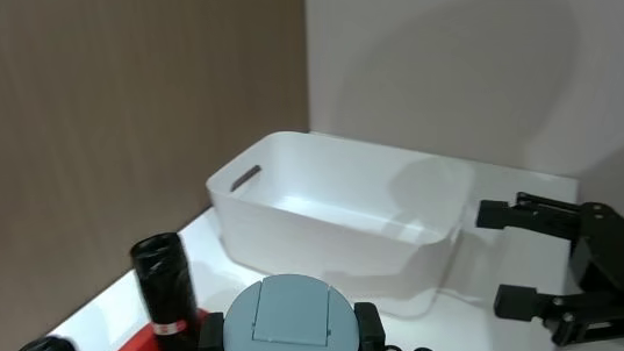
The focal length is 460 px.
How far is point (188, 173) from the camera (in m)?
0.686
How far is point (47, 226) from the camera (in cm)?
50.5
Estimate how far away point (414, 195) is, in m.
0.637
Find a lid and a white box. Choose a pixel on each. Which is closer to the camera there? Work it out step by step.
Lid: pixel (291, 327), depth ≈ 16.9 cm
White box: pixel (360, 216), depth ≈ 68.9 cm
Depths: 16.9 < 68.9
Closer to the camera: lid
